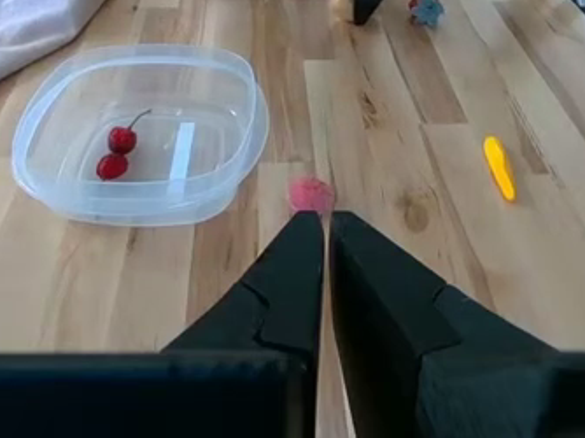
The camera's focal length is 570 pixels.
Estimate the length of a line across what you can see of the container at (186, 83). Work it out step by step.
Physical size: about 19.6 cm
Opposite edges: (16, 134), (267, 134)
Size in pixels = 267 - 16 = 251 px
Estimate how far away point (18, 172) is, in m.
0.404
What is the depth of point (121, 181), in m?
0.426
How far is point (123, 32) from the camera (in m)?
0.592
